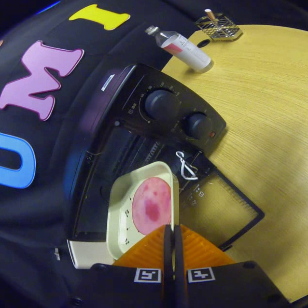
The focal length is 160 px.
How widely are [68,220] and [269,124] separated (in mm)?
349

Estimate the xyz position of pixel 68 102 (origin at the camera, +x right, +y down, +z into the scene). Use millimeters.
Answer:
(-345, -235, 535)

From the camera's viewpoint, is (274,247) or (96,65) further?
(96,65)

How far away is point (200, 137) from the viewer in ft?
0.650

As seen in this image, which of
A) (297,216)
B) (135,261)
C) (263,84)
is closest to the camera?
(135,261)

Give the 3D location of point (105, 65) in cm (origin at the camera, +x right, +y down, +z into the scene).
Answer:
(-20.4, -40.3, 51.3)

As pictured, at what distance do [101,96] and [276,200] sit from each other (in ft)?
0.894

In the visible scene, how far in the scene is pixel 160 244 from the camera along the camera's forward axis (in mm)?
100

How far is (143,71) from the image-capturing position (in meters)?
0.138

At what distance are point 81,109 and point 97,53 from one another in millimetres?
274

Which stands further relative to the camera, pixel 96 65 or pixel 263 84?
pixel 96 65

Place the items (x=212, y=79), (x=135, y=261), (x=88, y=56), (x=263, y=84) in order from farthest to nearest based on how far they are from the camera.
(x=88, y=56)
(x=212, y=79)
(x=263, y=84)
(x=135, y=261)

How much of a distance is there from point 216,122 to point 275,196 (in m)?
0.149

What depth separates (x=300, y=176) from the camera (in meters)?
0.136

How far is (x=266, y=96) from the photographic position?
198 mm

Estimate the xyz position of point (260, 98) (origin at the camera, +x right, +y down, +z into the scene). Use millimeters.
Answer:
(174, -112, 208)

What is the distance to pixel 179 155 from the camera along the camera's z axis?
0.222 meters

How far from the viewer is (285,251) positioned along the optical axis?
0.362ft

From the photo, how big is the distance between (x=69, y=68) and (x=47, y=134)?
31.8 centimetres

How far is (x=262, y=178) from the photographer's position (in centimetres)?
18.1

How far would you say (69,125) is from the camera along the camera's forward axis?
58.0cm

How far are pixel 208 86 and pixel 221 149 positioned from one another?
174 mm

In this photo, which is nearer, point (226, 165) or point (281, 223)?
point (281, 223)
